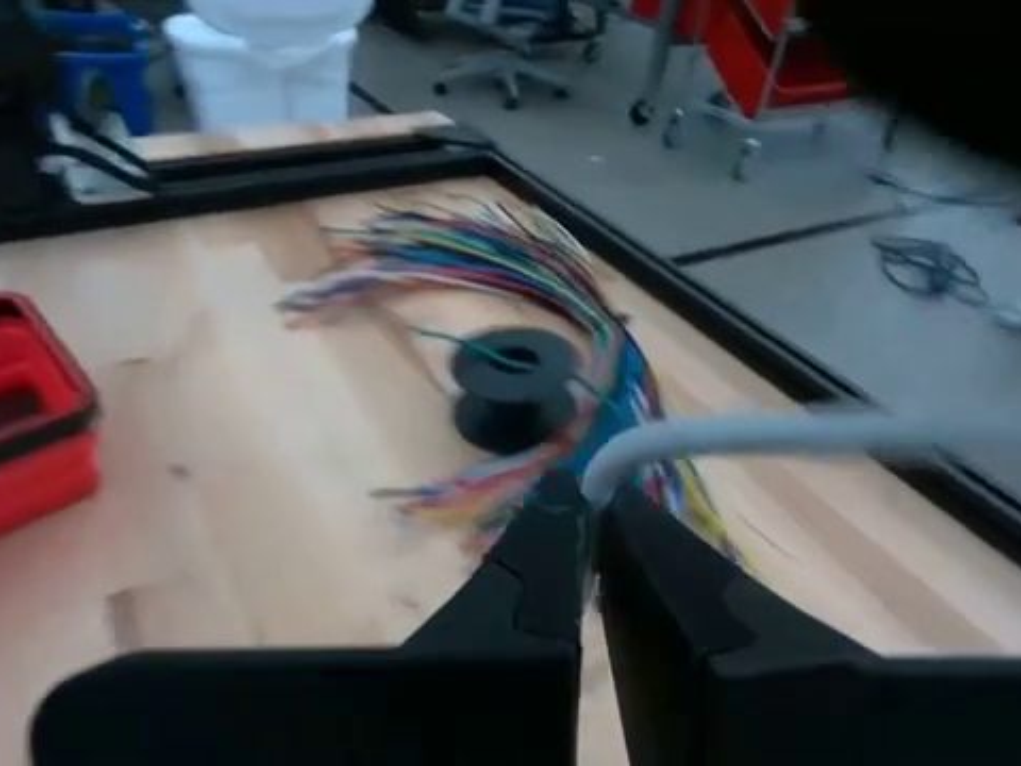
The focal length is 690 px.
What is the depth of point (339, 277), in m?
0.45
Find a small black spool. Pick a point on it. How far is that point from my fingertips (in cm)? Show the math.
Where the fingertips would meet: at (594, 503), depth ≈ 10.9 cm
Small black spool: at (515, 405), depth ≈ 32.6 cm
Ahead = object depth - fingertip depth = 32.6 - 10.9 = 21.7 cm
Right of the fingertips ≈ -1.6 cm
Down from the fingertips ≈ -0.9 cm
Distance = √(ahead² + right² + down²) = √(21.7² + (-1.6)² + (-0.9)²) = 21.8 cm
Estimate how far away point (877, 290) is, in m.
2.16
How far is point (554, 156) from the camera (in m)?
2.88
